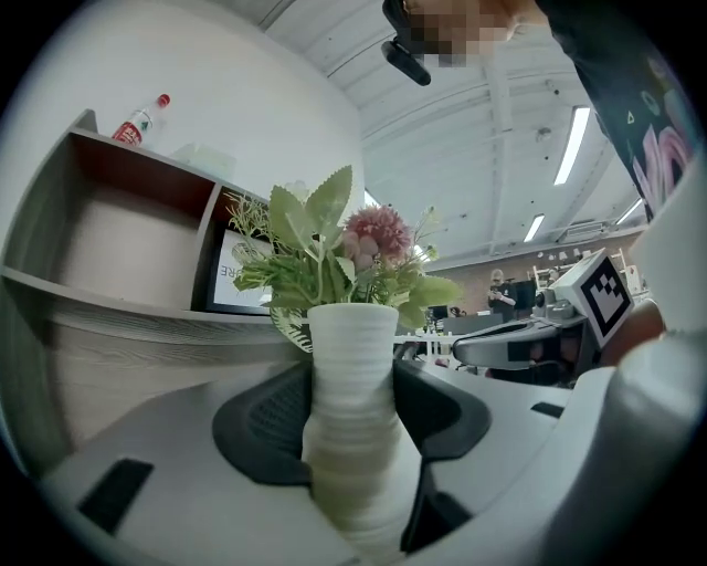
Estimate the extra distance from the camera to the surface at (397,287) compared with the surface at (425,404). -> About 43 mm.
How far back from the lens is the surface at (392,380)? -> About 85 mm.
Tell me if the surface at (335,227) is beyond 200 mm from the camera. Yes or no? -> No.
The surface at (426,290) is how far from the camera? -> About 108 mm.
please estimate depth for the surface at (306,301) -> About 98 mm.
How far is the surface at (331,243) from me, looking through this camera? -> About 98 mm.
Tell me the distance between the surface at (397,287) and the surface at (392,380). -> About 56 mm.
